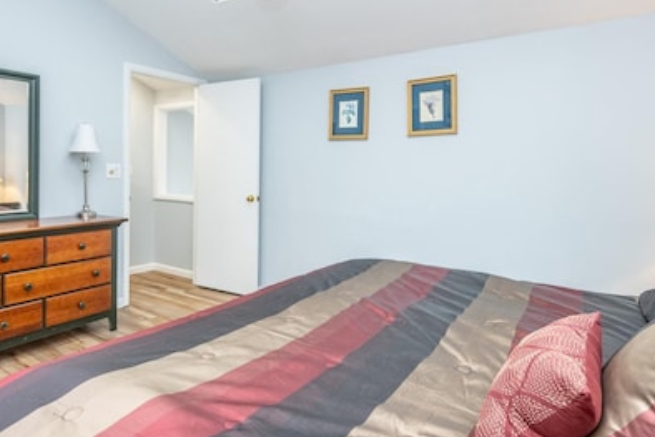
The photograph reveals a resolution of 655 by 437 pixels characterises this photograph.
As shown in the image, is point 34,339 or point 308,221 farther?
point 308,221

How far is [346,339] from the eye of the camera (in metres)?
1.41

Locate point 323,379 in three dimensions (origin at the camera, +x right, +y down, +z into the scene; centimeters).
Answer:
(-1, 42, 116)

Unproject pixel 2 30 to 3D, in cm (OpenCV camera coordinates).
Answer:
(-222, -129, 269)

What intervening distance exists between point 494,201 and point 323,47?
1.74m

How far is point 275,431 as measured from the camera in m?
0.94

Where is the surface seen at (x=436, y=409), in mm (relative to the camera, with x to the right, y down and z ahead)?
(259, 451, 1059)

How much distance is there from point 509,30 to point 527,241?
1385 mm

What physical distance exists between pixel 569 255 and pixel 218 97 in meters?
3.15

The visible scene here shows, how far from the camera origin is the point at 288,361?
1233mm

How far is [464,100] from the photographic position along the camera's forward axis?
2900mm

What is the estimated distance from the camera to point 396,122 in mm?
3188

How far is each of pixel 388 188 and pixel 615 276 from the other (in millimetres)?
1541

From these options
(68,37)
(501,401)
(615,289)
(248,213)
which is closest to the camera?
(501,401)

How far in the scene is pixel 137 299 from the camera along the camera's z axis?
152 inches

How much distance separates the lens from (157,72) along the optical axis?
3622 millimetres

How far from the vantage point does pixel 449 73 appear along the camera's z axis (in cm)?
294

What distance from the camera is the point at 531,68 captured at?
2.66 meters

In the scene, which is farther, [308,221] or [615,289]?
[308,221]

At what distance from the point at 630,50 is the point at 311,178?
7.79 feet

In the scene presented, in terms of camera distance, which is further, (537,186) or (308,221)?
(308,221)

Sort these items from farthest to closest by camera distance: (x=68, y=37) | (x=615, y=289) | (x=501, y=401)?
1. (x=68, y=37)
2. (x=615, y=289)
3. (x=501, y=401)

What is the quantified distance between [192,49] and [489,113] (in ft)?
8.47
